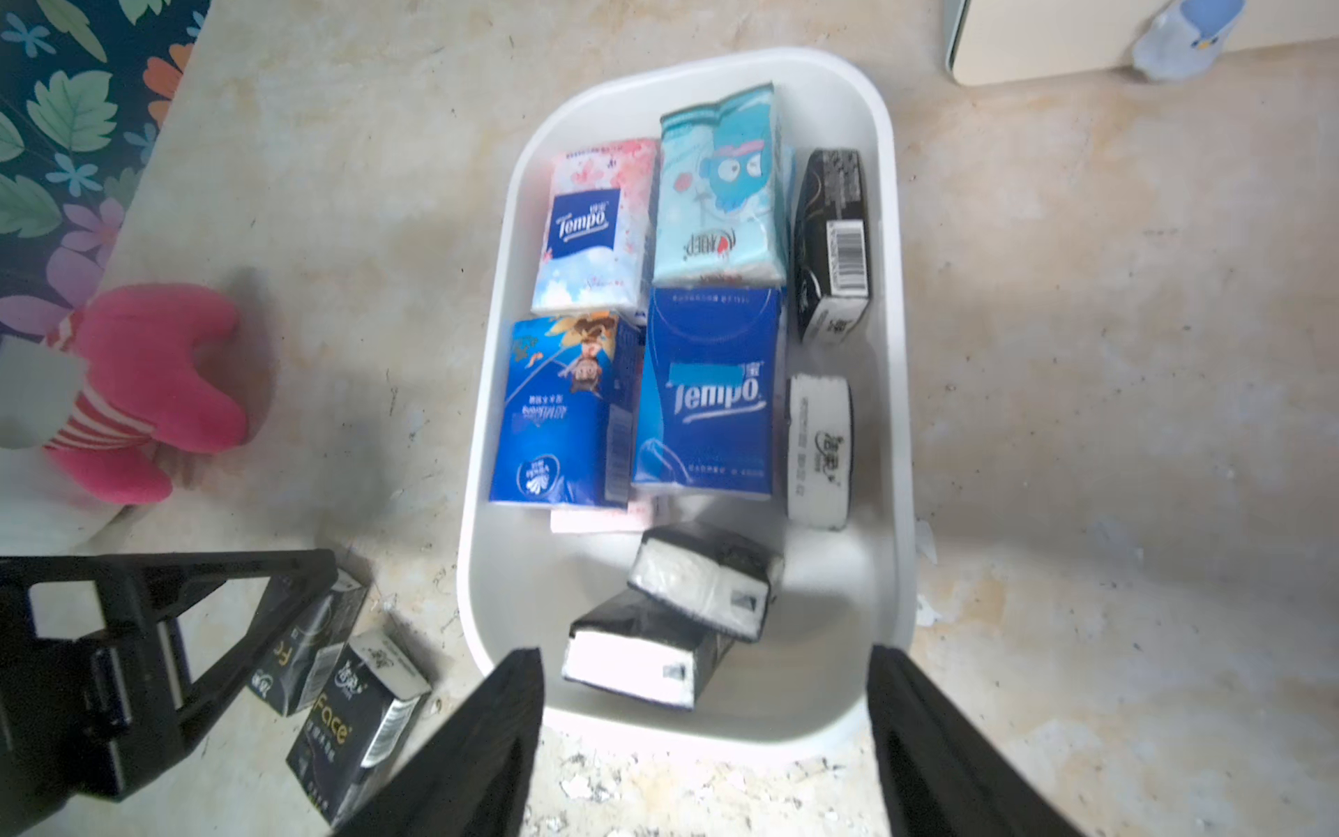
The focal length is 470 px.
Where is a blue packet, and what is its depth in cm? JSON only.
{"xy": [565, 443], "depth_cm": 17.8}
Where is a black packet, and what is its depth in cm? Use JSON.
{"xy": [369, 695], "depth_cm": 22.2}
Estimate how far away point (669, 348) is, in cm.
17.5
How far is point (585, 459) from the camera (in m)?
0.176
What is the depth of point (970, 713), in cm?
18.3
